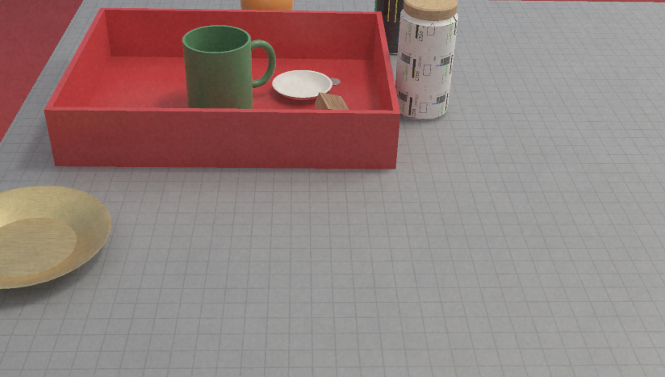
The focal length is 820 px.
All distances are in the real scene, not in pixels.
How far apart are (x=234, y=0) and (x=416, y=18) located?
1.633ft

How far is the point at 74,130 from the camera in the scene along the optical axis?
36.69 inches

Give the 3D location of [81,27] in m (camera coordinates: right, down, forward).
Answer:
(-0.394, -0.254, 1.290)

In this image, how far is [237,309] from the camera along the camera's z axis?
2.510ft

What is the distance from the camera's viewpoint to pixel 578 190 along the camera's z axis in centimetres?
94.4

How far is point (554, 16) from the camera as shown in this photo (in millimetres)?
1375

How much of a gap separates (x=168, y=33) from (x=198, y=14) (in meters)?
0.06

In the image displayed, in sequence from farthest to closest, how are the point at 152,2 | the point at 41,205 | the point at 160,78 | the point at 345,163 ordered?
the point at 152,2
the point at 160,78
the point at 345,163
the point at 41,205

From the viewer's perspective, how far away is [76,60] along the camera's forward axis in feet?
3.35

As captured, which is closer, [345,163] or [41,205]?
[41,205]

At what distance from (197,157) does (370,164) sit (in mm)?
202

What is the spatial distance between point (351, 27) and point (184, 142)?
0.36 metres

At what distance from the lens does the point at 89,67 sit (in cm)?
107.8

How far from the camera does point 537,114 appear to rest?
109.2 centimetres

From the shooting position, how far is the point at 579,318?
2.514 ft

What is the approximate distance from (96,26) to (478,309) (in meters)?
0.66

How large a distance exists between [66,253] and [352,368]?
318 mm

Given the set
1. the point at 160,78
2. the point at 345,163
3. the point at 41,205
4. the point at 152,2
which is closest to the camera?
the point at 41,205

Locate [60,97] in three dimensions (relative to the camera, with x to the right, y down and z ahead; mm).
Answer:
(-316, -106, 952)

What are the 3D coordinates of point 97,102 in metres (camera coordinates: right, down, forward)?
(-0.311, -0.114, 1.083)

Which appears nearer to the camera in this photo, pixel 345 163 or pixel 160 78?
pixel 345 163

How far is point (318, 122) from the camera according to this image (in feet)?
3.06

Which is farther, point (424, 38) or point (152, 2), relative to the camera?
point (152, 2)
